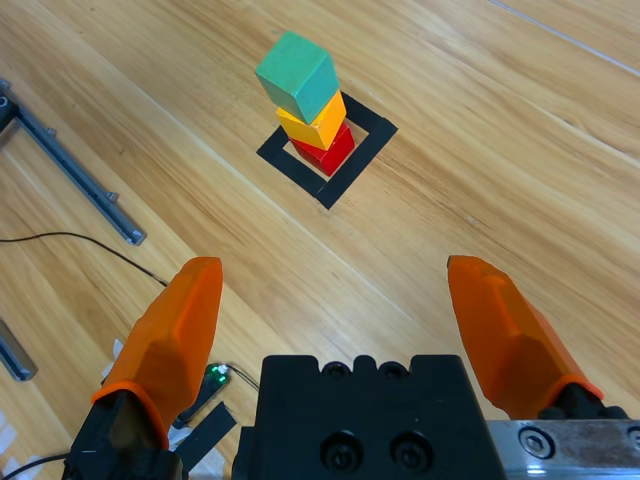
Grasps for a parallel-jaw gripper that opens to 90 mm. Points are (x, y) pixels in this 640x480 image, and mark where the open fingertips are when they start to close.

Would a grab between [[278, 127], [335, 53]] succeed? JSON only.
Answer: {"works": true}

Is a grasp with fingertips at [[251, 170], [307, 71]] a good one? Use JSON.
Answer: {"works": false, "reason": "finger_hits_object"}

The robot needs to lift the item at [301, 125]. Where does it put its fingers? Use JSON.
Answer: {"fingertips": [[256, 102], [352, 80]]}

